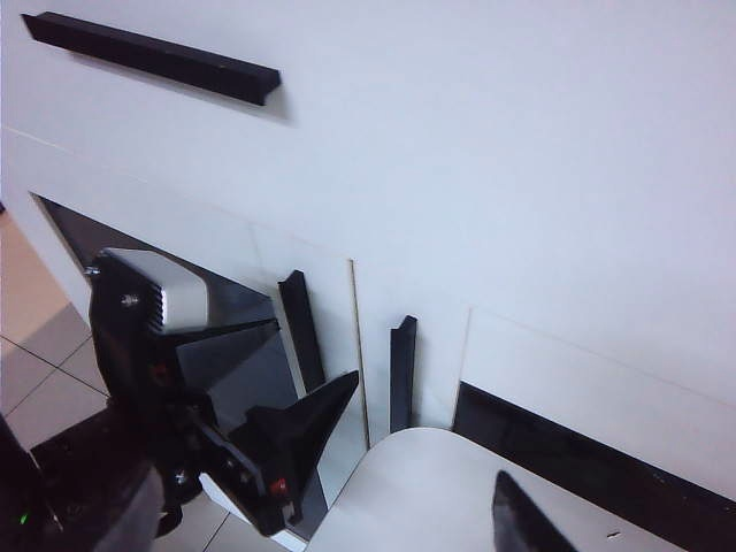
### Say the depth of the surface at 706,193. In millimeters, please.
Maybe 164 mm.

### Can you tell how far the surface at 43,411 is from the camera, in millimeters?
Its depth is about 1245 mm.

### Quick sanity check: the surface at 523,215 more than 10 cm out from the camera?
yes

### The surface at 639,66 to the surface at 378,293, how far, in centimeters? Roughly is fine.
Around 18 cm.

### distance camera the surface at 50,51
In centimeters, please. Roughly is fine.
Its depth is about 29 cm.

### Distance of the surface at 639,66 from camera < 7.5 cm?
no

